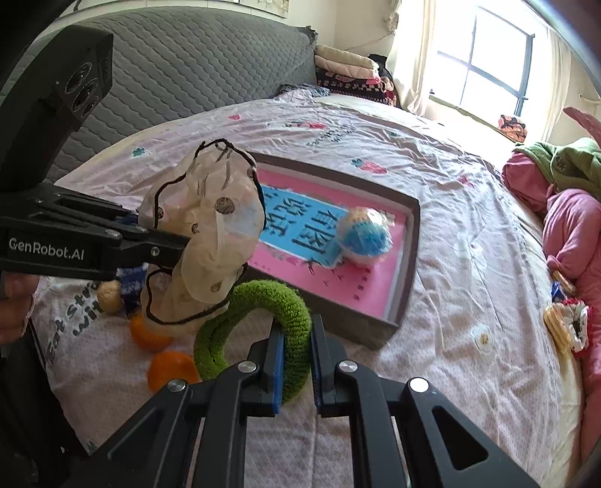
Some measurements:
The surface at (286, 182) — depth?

around 34.5 cm

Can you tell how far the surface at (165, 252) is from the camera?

around 10.3 cm

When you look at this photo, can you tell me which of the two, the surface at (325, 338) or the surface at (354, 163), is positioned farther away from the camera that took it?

the surface at (354, 163)

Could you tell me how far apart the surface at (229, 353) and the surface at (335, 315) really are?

around 8.5 cm

